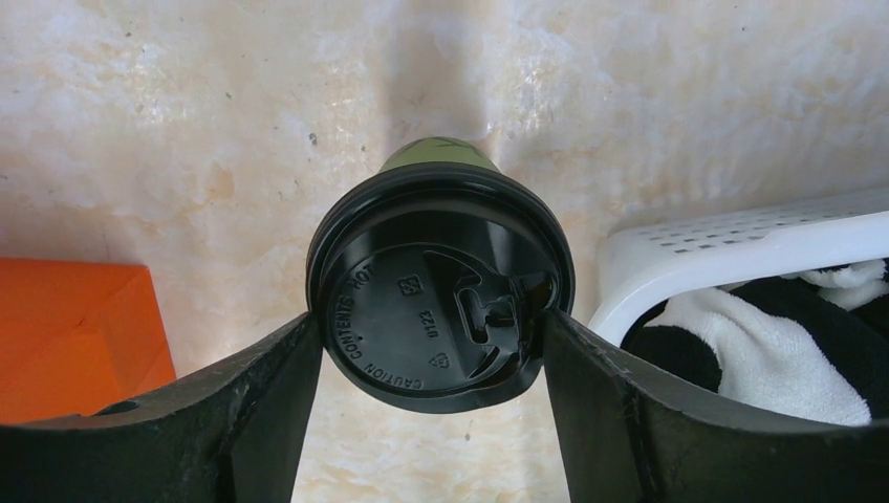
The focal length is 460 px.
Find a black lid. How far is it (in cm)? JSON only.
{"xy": [439, 257], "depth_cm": 12.9}
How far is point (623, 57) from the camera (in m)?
0.218
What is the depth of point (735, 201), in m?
0.254
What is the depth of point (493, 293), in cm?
13.5
